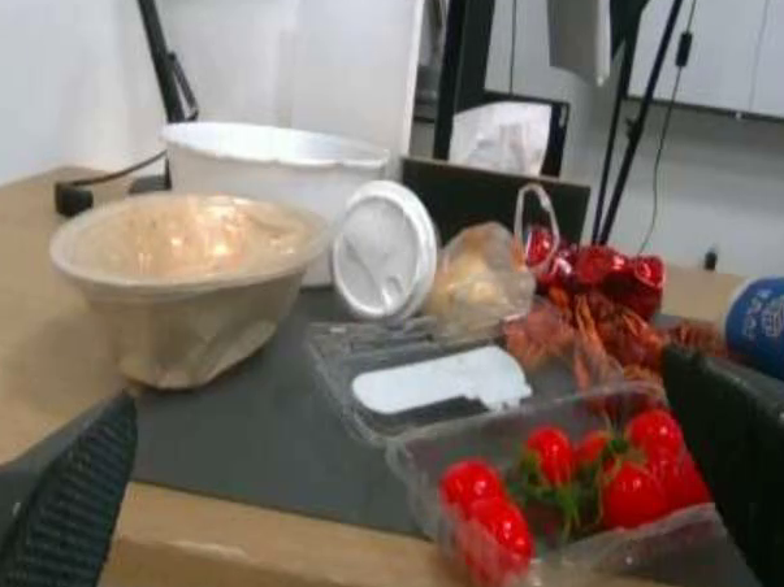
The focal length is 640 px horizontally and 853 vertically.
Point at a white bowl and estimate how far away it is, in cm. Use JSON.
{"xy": [212, 314], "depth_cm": 33.9}
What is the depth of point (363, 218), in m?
0.473
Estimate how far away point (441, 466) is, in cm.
30.4
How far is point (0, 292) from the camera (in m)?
0.466
